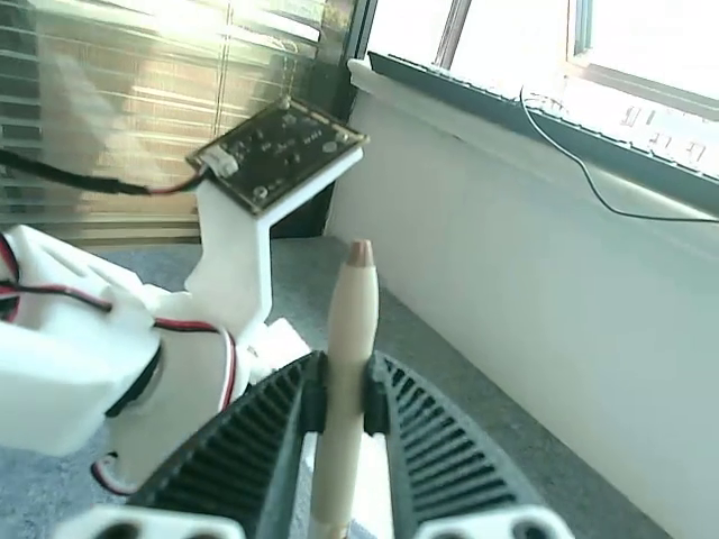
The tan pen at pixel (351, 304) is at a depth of twelve centimetres.
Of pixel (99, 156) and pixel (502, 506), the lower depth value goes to pixel (502, 506).
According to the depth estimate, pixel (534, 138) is forty-seven centimetres from the camera.
